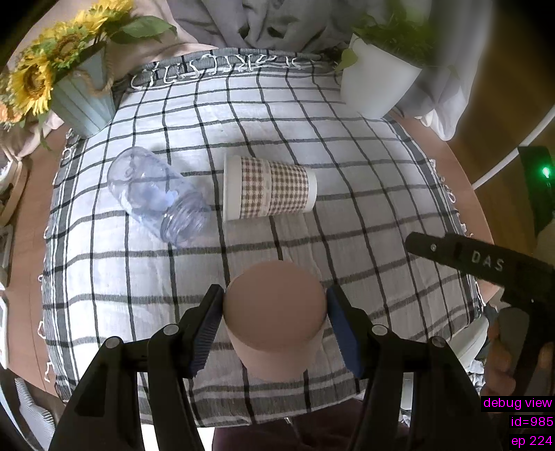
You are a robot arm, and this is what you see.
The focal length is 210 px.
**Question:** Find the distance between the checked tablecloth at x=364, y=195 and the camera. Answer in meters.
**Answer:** 0.279 m.

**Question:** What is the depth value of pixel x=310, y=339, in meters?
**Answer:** 0.094 m.

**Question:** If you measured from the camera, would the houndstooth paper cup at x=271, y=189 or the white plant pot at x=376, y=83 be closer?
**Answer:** The houndstooth paper cup.

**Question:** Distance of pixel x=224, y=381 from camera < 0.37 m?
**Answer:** Yes.

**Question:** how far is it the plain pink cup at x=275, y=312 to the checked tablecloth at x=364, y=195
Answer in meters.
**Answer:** 0.240 m.

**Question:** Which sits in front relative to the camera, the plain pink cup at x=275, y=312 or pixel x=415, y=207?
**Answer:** The plain pink cup at x=275, y=312.

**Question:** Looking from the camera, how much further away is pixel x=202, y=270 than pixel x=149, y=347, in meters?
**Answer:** 0.156 m.

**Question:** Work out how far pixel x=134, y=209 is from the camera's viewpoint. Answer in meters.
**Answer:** 0.178 m.

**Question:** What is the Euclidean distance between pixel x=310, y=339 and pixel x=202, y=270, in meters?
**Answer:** 0.157 m.

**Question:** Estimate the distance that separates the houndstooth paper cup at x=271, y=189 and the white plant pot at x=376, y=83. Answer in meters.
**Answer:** 0.298 m.

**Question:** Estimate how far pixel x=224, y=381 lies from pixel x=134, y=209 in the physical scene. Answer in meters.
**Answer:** 0.198 m.

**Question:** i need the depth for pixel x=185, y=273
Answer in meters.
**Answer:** 0.215 m.

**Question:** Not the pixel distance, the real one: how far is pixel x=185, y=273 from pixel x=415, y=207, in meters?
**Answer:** 0.340 m.

